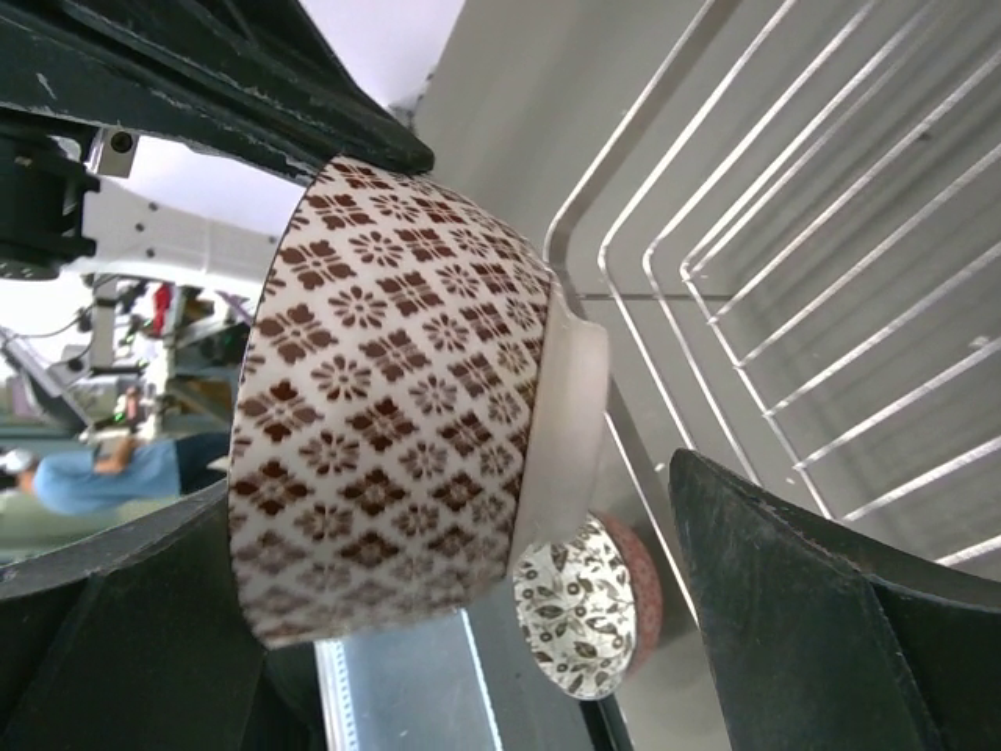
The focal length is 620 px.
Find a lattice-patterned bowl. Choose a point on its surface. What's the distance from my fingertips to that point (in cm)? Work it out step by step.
Where the fingertips would meet: at (485, 464), depth: about 14.9 cm
Lattice-patterned bowl: at (426, 382), depth: about 10.3 cm
Forward = object depth - fingertip depth = 10.3 - 14.9 = -4.6 cm
Right of the fingertips: about -0.9 cm
Down from the fingertips: about -2.0 cm
Straight-line distance = sqrt(forward^2 + right^2 + down^2) = sqrt((-4.6)^2 + (-0.9)^2 + (-2.0)^2) = 5.1 cm
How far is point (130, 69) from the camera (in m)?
0.111
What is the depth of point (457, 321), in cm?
10.7
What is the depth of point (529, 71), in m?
0.544
